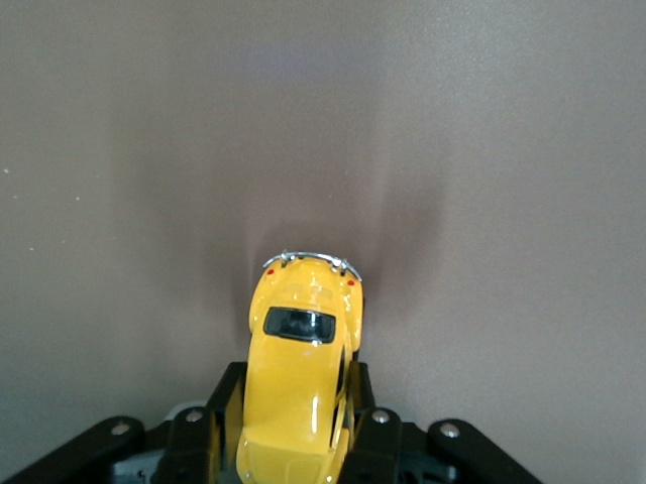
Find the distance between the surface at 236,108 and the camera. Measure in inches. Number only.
6.2

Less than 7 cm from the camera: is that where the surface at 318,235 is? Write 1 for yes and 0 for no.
0

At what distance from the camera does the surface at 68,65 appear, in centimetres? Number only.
16.2

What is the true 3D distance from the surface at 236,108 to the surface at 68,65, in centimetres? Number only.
7.4

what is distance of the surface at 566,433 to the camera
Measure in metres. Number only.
0.167

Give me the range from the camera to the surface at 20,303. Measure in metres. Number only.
0.181

